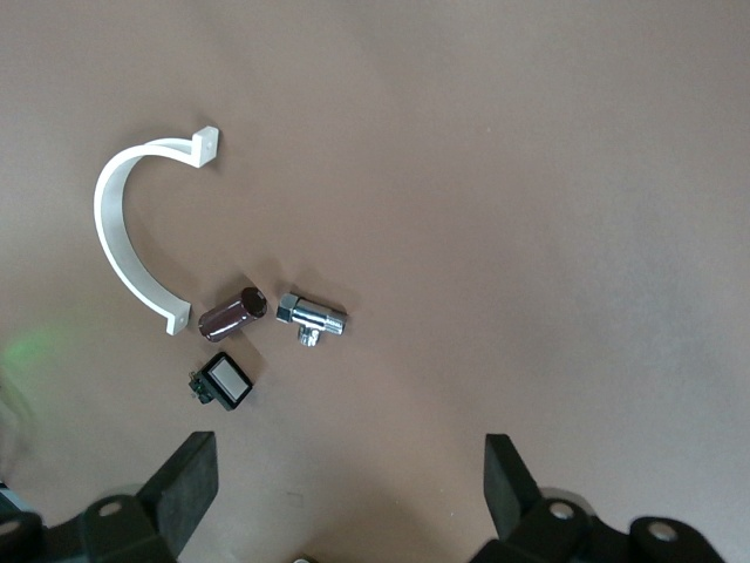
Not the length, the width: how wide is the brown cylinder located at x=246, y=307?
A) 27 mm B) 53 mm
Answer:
A) 27 mm
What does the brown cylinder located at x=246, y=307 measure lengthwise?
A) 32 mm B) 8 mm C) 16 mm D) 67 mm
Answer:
D) 67 mm
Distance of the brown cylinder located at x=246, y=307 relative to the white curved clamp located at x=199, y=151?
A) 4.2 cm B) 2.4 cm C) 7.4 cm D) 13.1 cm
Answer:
D) 13.1 cm
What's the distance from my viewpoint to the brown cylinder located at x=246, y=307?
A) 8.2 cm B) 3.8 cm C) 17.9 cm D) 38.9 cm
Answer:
D) 38.9 cm
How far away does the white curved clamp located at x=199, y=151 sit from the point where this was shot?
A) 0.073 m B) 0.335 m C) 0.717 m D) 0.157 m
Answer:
B) 0.335 m
